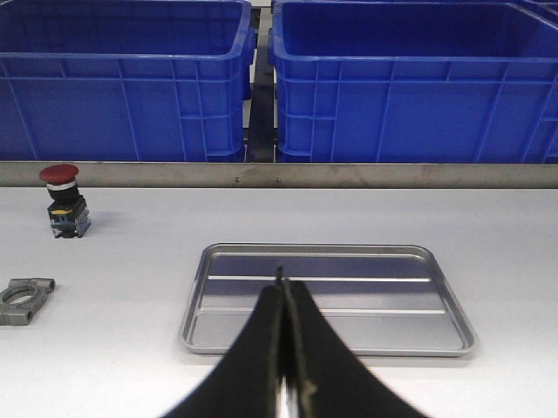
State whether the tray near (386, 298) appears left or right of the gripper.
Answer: Right, as far as I can tell.
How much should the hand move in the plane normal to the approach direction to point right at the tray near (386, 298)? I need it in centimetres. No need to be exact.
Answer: The gripper should go 10 cm to the right and 15 cm down.
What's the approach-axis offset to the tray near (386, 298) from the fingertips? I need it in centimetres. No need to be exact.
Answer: Roughly 23 cm.
